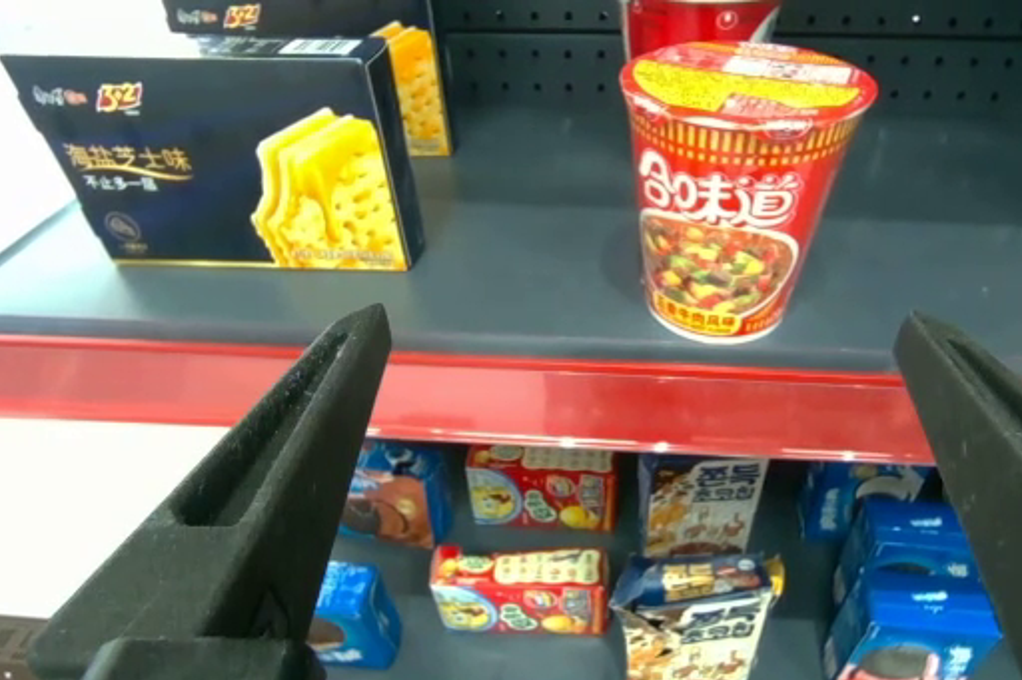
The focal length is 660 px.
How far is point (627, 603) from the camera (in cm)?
46.5
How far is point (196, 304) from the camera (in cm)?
30.4
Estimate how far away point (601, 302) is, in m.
0.309
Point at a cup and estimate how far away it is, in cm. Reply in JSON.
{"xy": [747, 188], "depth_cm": 23.4}
